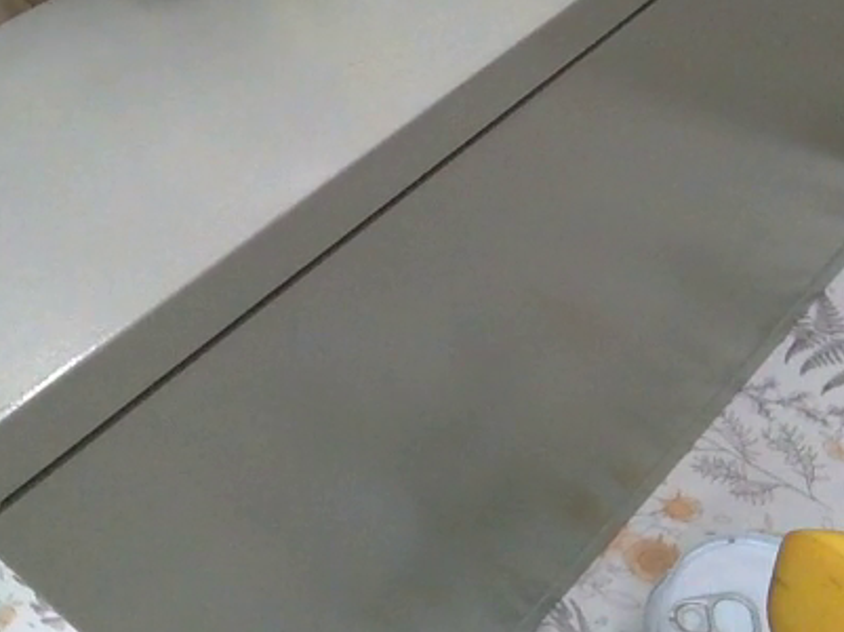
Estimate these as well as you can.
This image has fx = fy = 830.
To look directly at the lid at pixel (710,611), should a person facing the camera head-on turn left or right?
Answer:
Left.
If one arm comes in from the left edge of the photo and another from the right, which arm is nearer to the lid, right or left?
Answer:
Right.
